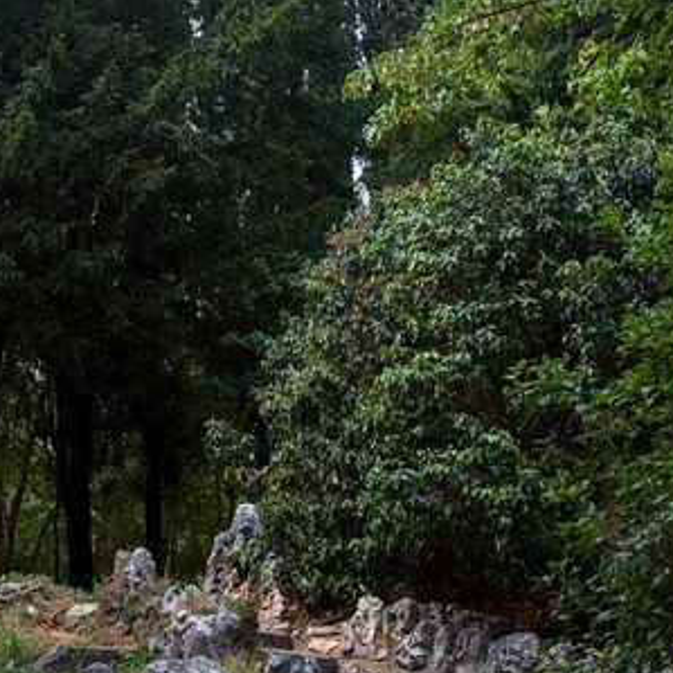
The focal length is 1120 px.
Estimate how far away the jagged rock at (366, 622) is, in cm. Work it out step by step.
Edges: (364, 595), (364, 657)
Actual span ≈ 40.9 cm
Span in the image = 657 − 595 = 62 px
Depth = focal length × actual span ÷ span in the image = 1120 × 40.9 ÷ 62 = 738.8 cm
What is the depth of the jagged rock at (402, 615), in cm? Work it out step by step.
Edges: (402, 597), (402, 638)
Actual span ≈ 26.0 cm
Span in the image = 638 − 597 = 41 px
Depth = focal length × actual span ÷ span in the image = 1120 × 26.0 ÷ 41 = 710.2 cm
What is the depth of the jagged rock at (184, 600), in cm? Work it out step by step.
Edges: (161, 599), (203, 599)
Actual span ≈ 29.8 cm
Span in the image = 203 − 161 = 42 px
Depth = focal length × actual span ÷ span in the image = 1120 × 29.8 ÷ 42 = 794.7 cm
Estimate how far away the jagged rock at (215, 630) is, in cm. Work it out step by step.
Edges: (180, 636), (241, 636)
Actual span ≈ 31.0 cm
Span in the image = 241 − 180 = 61 px
Depth = focal length × actual span ÷ span in the image = 1120 × 31.0 ÷ 61 = 569.2 cm
